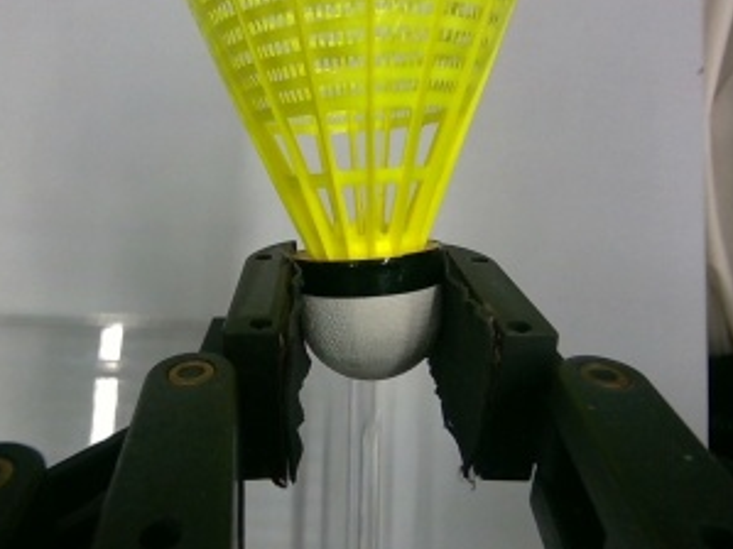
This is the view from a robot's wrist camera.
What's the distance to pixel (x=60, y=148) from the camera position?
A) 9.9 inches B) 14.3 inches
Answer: A)
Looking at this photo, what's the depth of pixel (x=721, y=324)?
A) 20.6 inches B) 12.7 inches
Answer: B)
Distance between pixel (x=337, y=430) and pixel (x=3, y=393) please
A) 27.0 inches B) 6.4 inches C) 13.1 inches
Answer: B)
